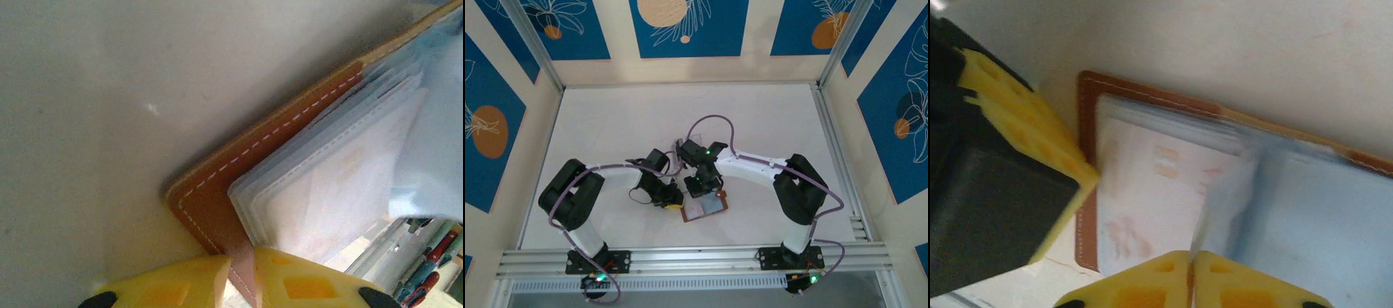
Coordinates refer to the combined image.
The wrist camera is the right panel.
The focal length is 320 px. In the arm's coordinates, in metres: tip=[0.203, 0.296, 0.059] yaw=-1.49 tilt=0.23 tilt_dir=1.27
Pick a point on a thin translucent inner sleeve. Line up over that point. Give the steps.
Thin translucent inner sleeve: at (1227, 195)
Spot straight below the gripper: (1212, 200)
Gap right in the image ~ 0.005 m
Gap up in the image ~ 0.003 m
Image right, in the arm's axes = (cos(yaw), sin(yaw)) = (cos(-1.49), sin(-1.49)) = (0.081, -0.997)
Image up, in the arm's axes = (-sin(yaw), cos(yaw)) = (0.997, 0.081)
Move = gap right * image right + gap up * image up = 0.005 * (0.081, -0.997) + 0.003 * (0.997, 0.081) = (0.003, -0.005) m
New position = tip + move = (0.203, 0.296) + (0.003, -0.005) = (0.206, 0.291) m
Distance to move = sqrt(0.003**2 + (-0.005)**2) = 0.006 m
Lined up before the move (within 0.02 m)? 0.006 < 0.02, so yes
